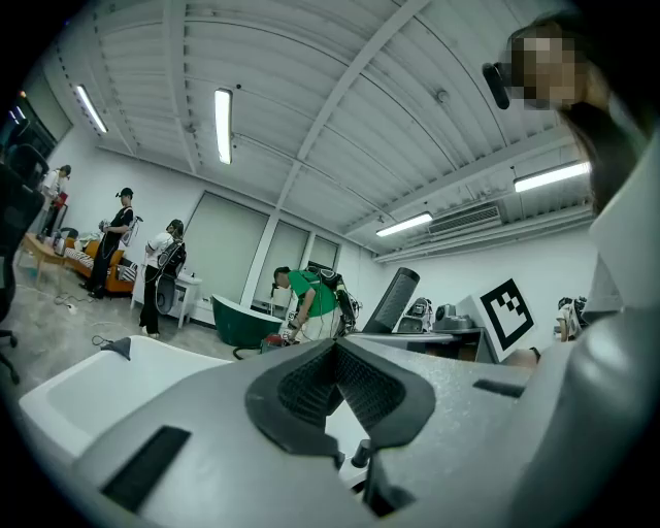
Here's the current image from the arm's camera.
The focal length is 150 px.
nearest to cam (the point at column 242, row 136|the point at column 281, row 256) ... the point at column 242, row 136
d_depth(the point at column 380, row 238, the point at column 206, row 196) ... 1.35 m
the point at column 396, row 218 depth ... 3.06 m
camera-to-point at column 468, row 192 distance ... 1.85 m
Euclidean distance the point at column 257, row 222 to the point at column 380, row 238 ... 3.09 m
the point at column 257, row 222 depth value ... 3.25 m
